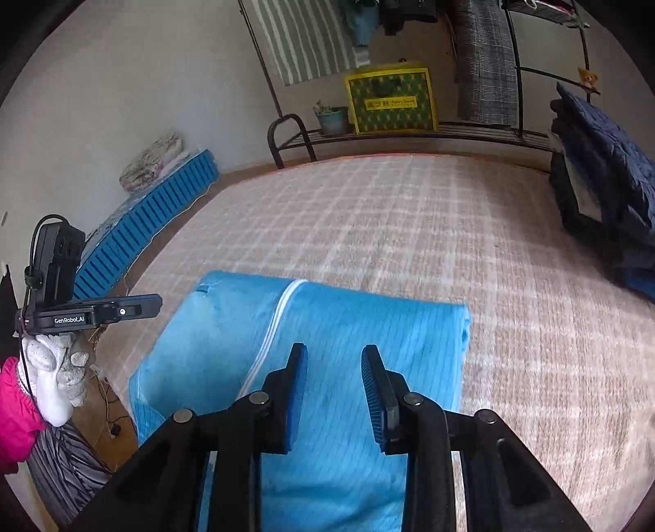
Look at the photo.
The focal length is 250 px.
The surface at <121, 269> sits 133.6 cm from the camera.
Of the surface at <345, 70> and the surface at <133, 170>, the lower depth value goes to the surface at <345, 70>.
Looking through the camera, the surface at <292, 371> is about 9.6 cm away.
